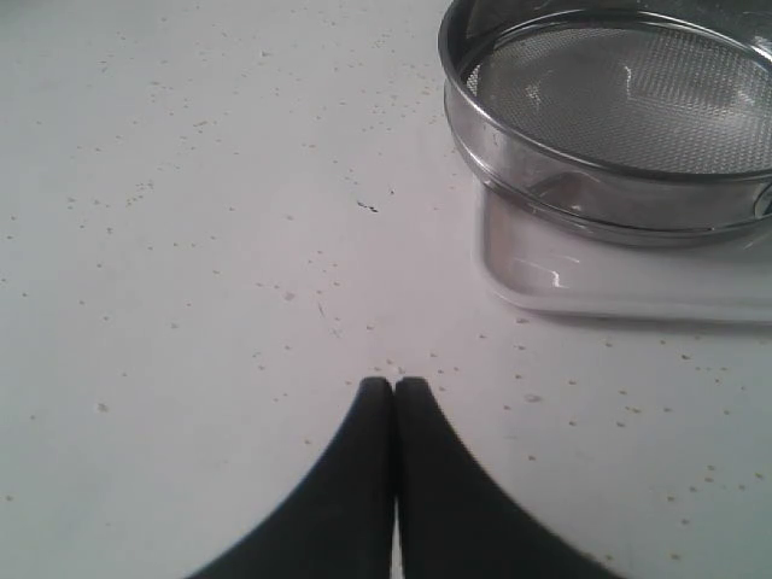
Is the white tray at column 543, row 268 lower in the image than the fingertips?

No.

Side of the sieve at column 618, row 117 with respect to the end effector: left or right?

Easy: right.

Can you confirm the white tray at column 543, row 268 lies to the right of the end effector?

yes

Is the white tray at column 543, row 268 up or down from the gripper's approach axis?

Move the gripper down.

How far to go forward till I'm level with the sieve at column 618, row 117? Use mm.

Approx. 235 mm.

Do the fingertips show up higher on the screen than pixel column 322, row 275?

No.

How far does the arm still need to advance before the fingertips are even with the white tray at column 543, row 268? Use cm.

16.2 cm or so.

